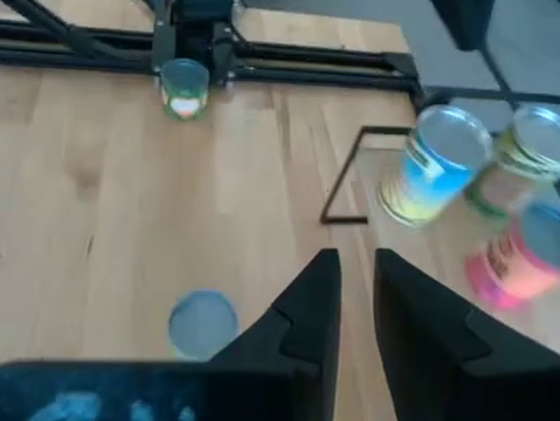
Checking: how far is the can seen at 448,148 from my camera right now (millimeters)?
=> roughly 365 mm
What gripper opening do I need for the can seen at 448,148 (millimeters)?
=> roughly 59 mm
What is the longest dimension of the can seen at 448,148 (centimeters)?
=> roughly 11.4 cm
